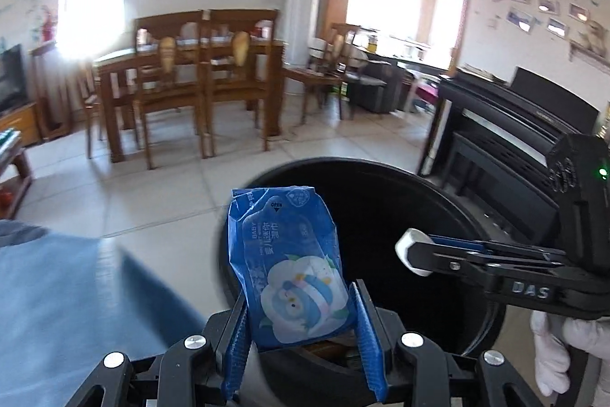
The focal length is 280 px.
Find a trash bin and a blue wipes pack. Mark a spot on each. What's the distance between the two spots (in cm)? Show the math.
Trash bin: at (372, 201), depth ≈ 36.8 cm
Blue wipes pack: at (283, 239), depth ≈ 11.6 cm
Gap across the image ≈ 10.5 cm
Depth gap = 36.8 - 11.6 = 25.2 cm
Distance = √(gap across the image² + depth gap²) = √(10.5² + 25.2²) = 27.3 cm
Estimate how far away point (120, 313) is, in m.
0.16
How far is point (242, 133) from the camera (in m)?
2.18
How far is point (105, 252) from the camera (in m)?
0.20
